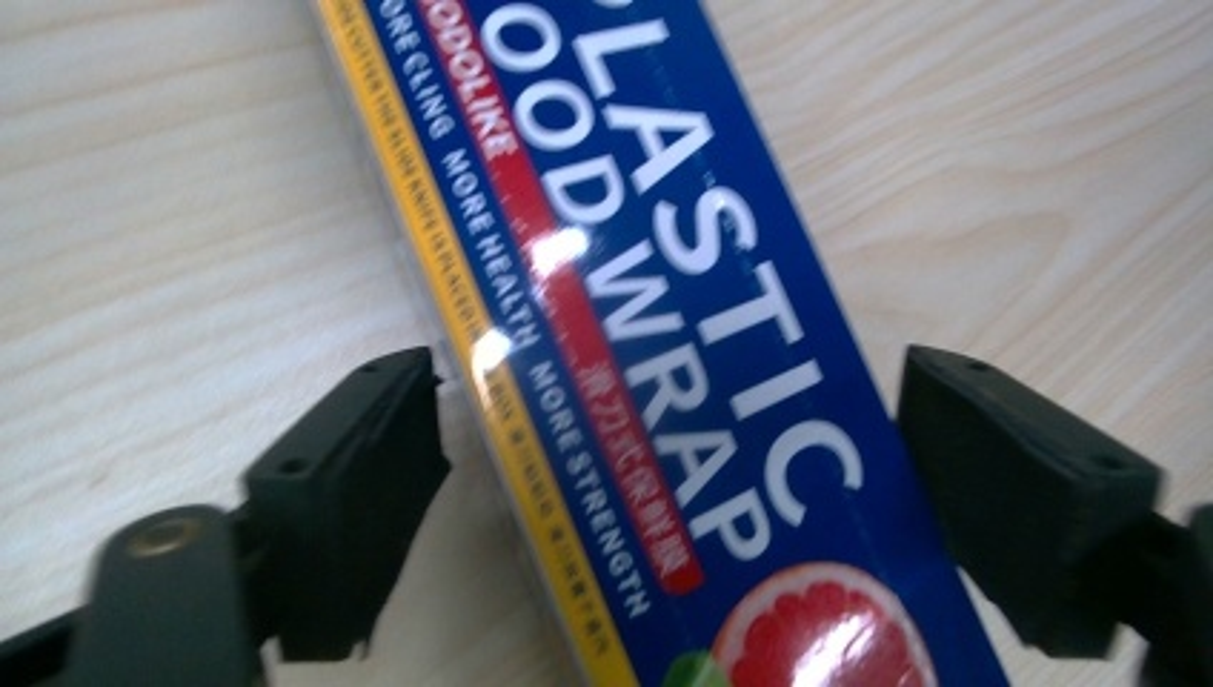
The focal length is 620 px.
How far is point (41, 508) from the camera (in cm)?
10.4
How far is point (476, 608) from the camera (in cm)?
11.7
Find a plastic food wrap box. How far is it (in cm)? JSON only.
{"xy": [722, 508], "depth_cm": 8.3}
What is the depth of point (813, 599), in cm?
8.3
